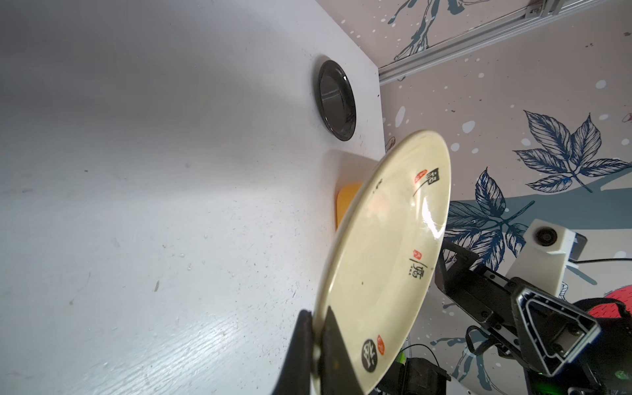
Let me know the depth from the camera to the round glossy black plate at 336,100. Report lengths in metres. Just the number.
0.476
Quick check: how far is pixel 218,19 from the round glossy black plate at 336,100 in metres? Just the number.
0.267
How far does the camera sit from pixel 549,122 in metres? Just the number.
0.549
